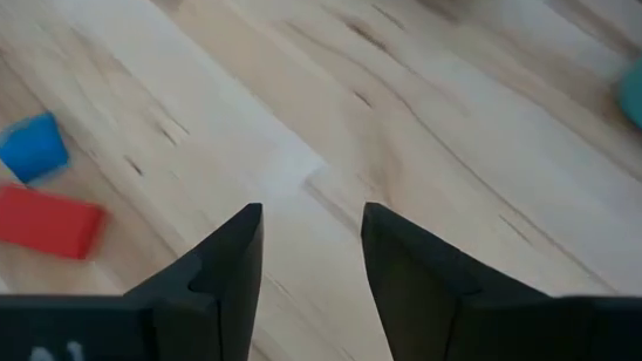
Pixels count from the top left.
Input: Would it be wrong to say the gripper is to the right of the red block at (42, 222) in the wrist camera image?
Output: no
Input: Suppose two copies of the red block at (42, 222) slid sideways at the same speed in opposite directions. Which way, left or right, is the one that exits the photo first going?
Output: left
Input: After a horizontal flip of this photo, the blue block at (29, 147) would be on which side of the gripper: left or right?
Output: right
Input: From the camera's point of view, which way should the gripper move to get away from the blue block at (29, 147), left or right?
Output: right
